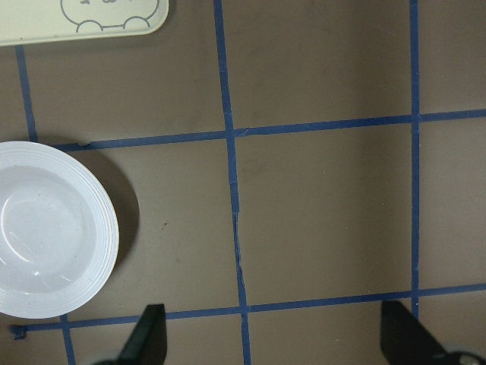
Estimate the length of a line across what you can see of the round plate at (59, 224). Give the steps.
True size ≈ 20.7 cm
Edges: (59, 151), (59, 314)
Apparent size = 314 − 151 = 163 px
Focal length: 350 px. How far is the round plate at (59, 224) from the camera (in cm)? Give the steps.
Distance = focal length × true size / apparent size = 350 × 20.7 / 163 = 44.4 cm
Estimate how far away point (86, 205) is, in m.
0.432
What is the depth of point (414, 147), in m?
0.457
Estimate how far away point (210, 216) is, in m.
0.463
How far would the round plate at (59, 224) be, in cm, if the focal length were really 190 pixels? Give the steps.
Distance = focal length × true size / apparent size = 190 × 20.7 / 163 = 24.1 cm
